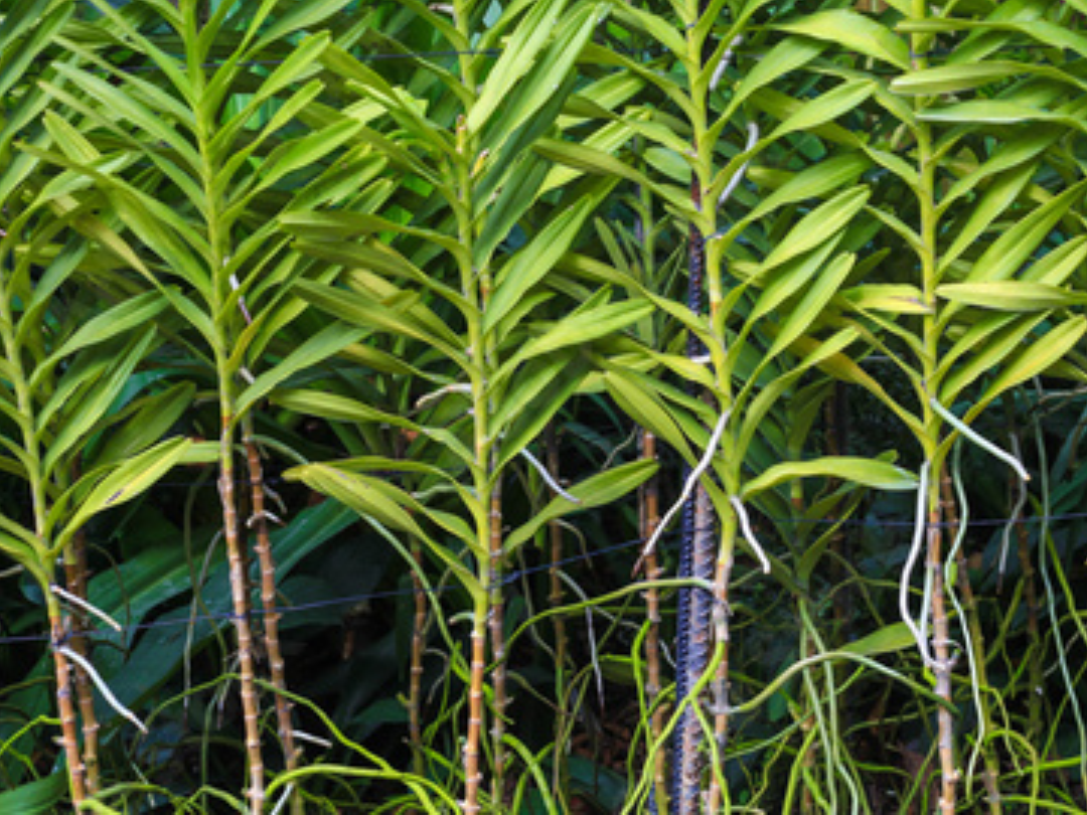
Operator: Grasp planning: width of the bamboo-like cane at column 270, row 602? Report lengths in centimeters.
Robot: Around 1.5cm across.
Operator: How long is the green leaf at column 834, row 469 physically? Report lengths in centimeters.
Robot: It's 13.1cm long.
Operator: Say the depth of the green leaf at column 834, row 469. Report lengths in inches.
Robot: Roughly 61.5in.
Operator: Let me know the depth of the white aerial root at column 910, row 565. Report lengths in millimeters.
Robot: Depth: 1524mm.
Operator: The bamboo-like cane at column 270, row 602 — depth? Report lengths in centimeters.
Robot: Depth: 161.1cm.
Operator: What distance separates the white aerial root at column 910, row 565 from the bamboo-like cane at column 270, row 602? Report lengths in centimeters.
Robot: Looks like 51.0cm.
